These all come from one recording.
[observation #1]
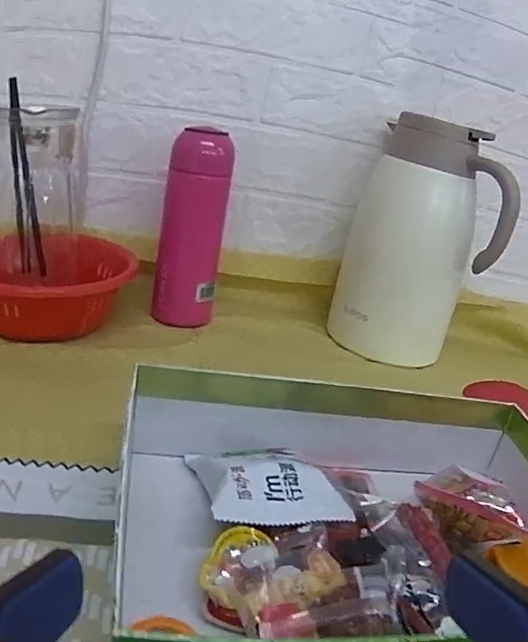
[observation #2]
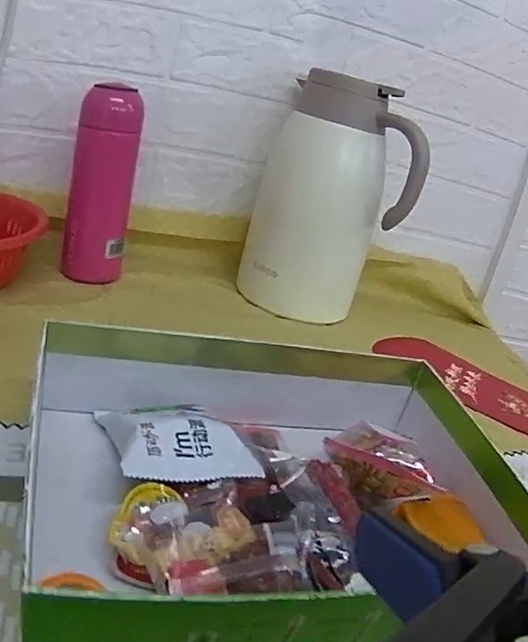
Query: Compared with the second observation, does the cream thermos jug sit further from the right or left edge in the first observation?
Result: Left.
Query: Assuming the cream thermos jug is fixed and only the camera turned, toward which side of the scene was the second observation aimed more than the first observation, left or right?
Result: Right.
